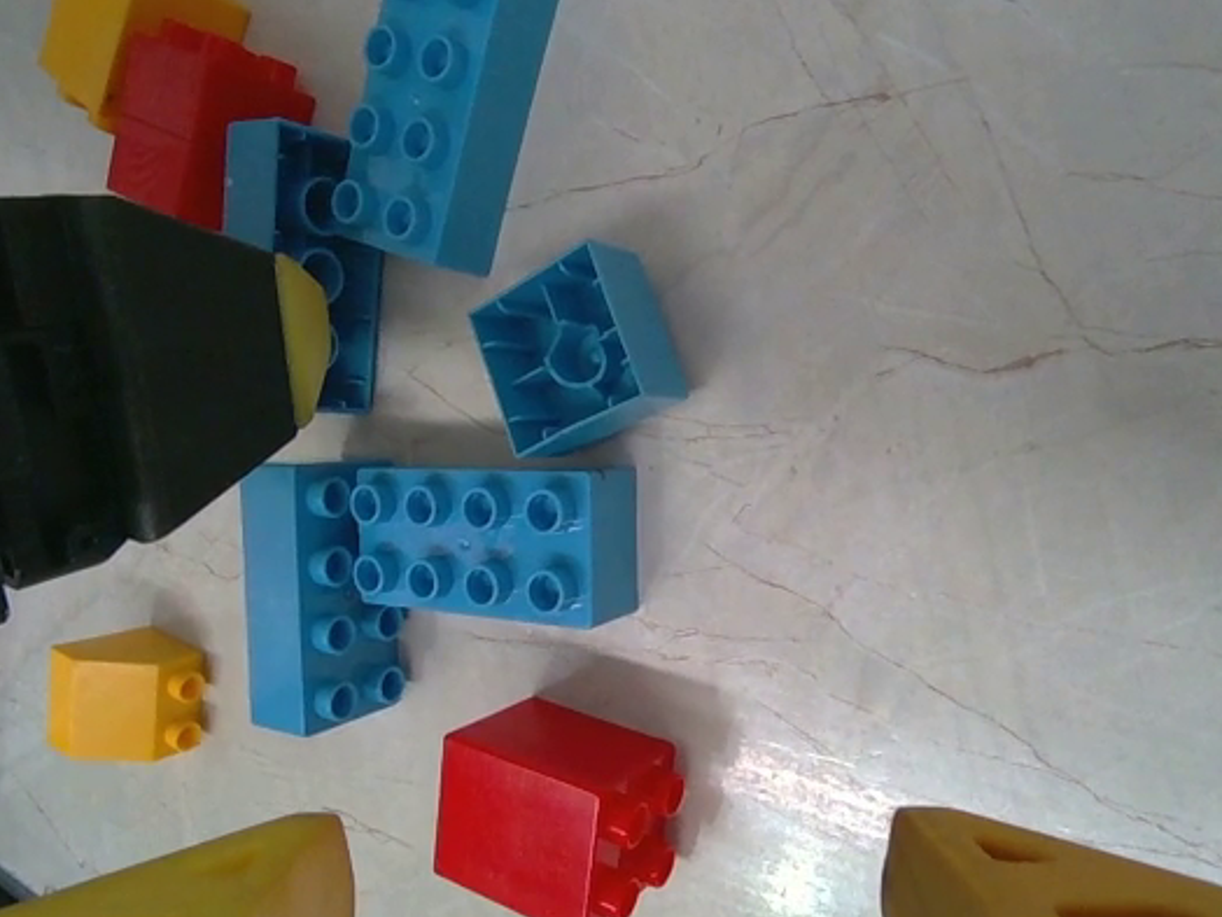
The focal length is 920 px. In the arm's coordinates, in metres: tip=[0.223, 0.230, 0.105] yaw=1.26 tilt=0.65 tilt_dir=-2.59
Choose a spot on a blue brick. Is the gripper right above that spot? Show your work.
Blue brick: at (521, 547)
Going straight down, the gripper lands at: (862, 675)
Gap right in the picture ~ -0.065 m
Gap up in the picture ~ 0.024 m
Picture right, in the arm's axes = (cos(yaw), sin(yaw)) = (cos(1.26), sin(1.26)) = (0.306, 0.952)
Picture up, in the arm's axes = (-sin(yaw), cos(yaw)) = (-0.952, 0.306)
Move = gap right * picture right + gap up * picture up = -0.065 * (0.306, 0.952) + 0.024 * (-0.952, 0.306) = (-0.043, -0.055) m
Goal = tip + move = (0.223, 0.230) + (-0.043, -0.055) = (0.180, 0.175) m
Distance to move = sqrt((-0.043)**2 + (-0.055)**2) = 0.070 m
Lined up (within 0.02 m)? 0.070 >= 0.02, so no
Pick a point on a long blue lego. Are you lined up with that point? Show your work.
Long blue lego: at (322, 647)
Going straight down, the gripper lands at: (862, 675)
Gap right in the picture ~ -0.115 m
Gap up in the picture ~ 0.000 m
Picture right, in the arm's axes = (cos(yaw), sin(yaw)) = (cos(1.26), sin(1.26)) = (0.306, 0.952)
Picture up, in the arm's axes = (-sin(yaw), cos(yaw)) = (-0.952, 0.306)
Move = gap right * picture right + gap up * picture up = -0.115 * (0.306, 0.952) + 0.000 * (-0.952, 0.306) = (-0.035, -0.109) m
Goal = tip + move = (0.223, 0.230) + (-0.035, -0.109) = (0.188, 0.121) m
Distance to move = sqrt((-0.035)**2 + (-0.109)**2) = 0.114 m
Lined up (within 0.02 m)? 0.114 >= 0.02, so no
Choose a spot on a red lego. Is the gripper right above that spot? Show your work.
Red lego: at (560, 799)
Going straight down, the gripper lands at: (862, 675)
Gap right in the picture ~ -0.049 m
Gap up in the picture ~ -0.023 m
Picture right, in the arm's axes = (cos(yaw), sin(yaw)) = (cos(1.26), sin(1.26)) = (0.306, 0.952)
Picture up, in the arm's axes = (-sin(yaw), cos(yaw)) = (-0.952, 0.306)
Move = gap right * picture right + gap up * picture up = -0.049 * (0.306, 0.952) + (-0.023) * (-0.952, 0.306) = (0.007, -0.054) m
Goal = tip + move = (0.223, 0.230) + (0.007, -0.054) = (0.230, 0.176) m
Distance to move = sqrt(0.007**2 + (-0.054)**2) = 0.054 m
Lined up (within 0.02 m)? 0.054 >= 0.02, so no
